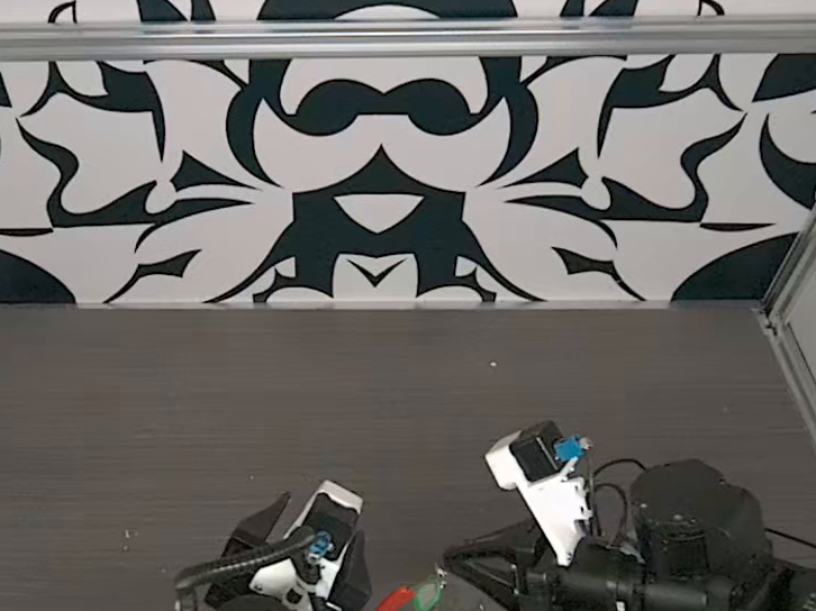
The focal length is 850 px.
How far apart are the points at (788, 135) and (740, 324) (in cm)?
29.0
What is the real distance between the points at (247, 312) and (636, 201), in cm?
56.7
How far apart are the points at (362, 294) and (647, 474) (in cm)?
78.3
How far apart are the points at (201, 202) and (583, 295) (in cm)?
57.3
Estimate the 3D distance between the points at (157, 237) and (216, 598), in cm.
68.7
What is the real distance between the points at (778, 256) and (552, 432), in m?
0.813
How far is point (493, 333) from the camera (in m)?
1.264
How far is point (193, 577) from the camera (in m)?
0.424
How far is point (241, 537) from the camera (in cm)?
59.7
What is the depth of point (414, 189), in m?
1.135
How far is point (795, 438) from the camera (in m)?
1.116
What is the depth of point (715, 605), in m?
0.502
